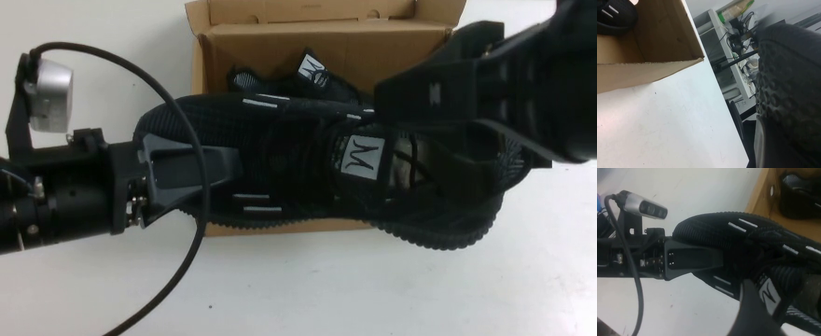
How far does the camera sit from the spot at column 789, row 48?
Roughly 3.9 inches.
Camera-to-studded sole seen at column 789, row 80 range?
Depth: 3.9 inches.
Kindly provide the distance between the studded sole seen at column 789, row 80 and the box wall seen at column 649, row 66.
7.4 inches
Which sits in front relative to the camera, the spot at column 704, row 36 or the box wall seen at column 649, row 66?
That's the box wall seen at column 649, row 66.
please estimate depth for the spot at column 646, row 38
Approximately 16.8 inches.
